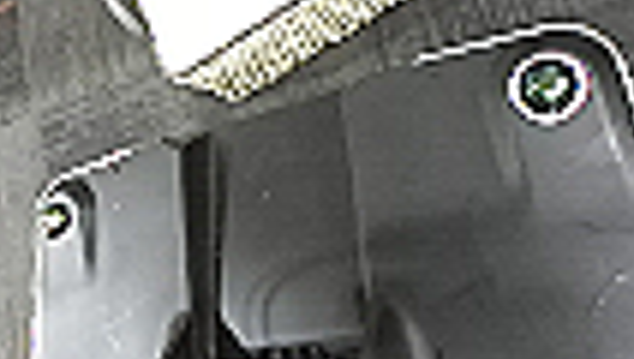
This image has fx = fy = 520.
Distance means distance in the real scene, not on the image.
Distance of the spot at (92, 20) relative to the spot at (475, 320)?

89.0 cm.

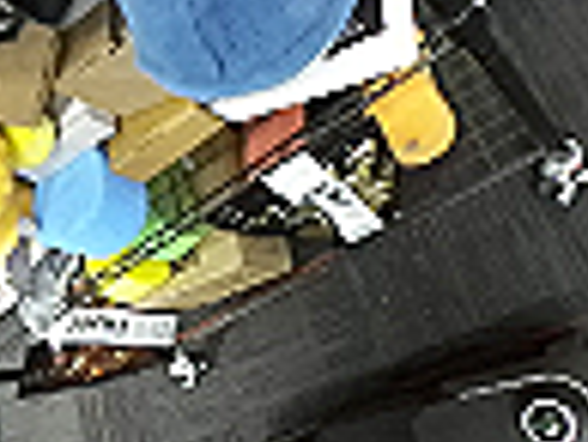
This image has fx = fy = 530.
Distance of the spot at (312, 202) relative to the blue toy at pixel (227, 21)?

44.3 cm.

